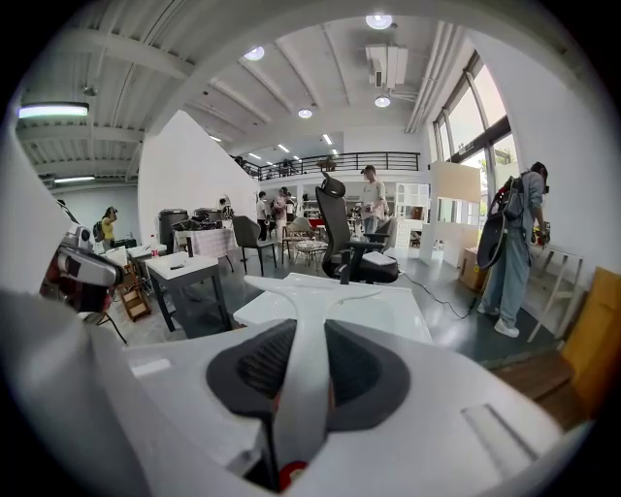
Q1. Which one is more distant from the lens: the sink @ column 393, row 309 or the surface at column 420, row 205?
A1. surface at column 420, row 205

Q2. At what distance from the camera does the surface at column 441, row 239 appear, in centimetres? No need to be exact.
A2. 219

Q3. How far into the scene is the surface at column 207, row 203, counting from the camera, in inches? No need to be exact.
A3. 130

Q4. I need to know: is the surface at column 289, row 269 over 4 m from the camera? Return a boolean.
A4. False

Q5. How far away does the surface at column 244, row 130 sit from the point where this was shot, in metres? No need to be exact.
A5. 5.55

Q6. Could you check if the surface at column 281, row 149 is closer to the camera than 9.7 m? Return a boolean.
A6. True

